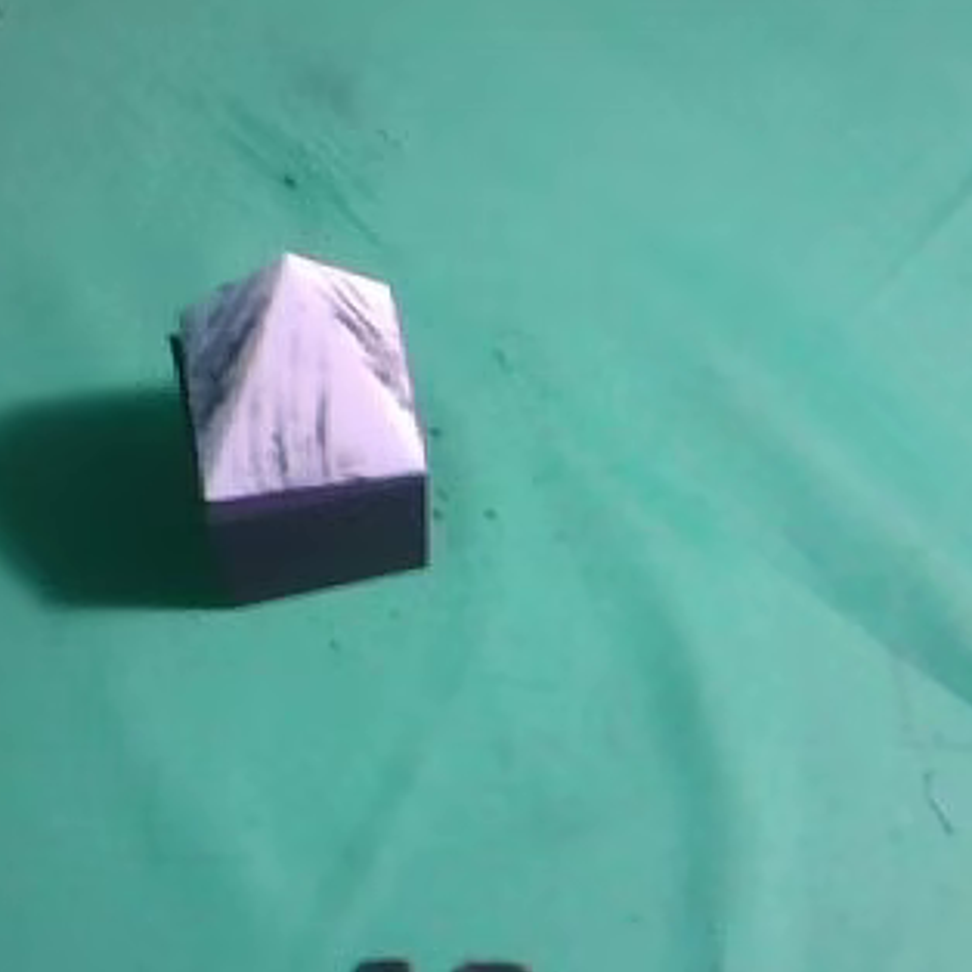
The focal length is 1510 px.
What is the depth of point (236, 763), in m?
0.436
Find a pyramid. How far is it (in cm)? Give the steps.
Pixel: (292, 357)
Edges: (272, 264), (335, 580)
Span in pixels = sqrt((335 - 272)**2 + (580 - 264)**2) = 322 px
Actual span ~ 9.3 cm
Depth = focal length * actual span / span in pixels = 1510 * 9.3 / 322 = 43.6 cm
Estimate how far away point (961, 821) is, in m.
0.452
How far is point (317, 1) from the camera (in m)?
0.573
